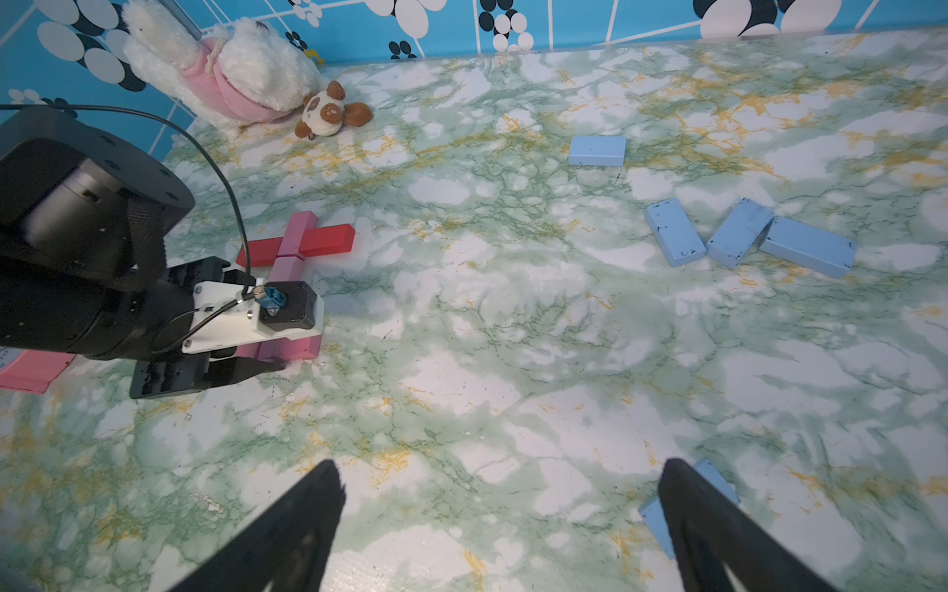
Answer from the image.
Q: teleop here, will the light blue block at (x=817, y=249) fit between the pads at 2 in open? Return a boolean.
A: true
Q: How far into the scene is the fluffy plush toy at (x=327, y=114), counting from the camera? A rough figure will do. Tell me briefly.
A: Roughly 18 in from the viewpoint.
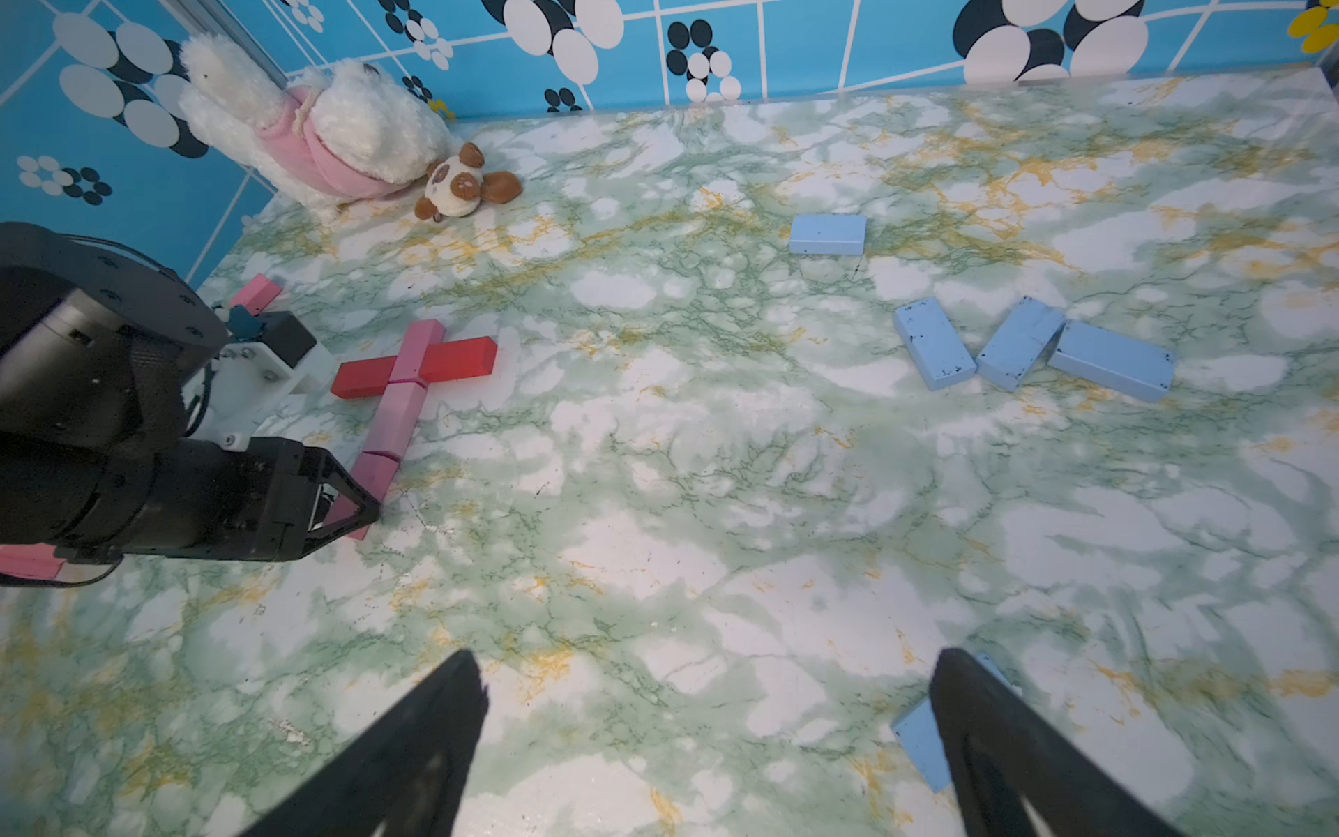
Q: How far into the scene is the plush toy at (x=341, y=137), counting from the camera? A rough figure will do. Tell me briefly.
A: Roughly 18 in from the viewpoint.
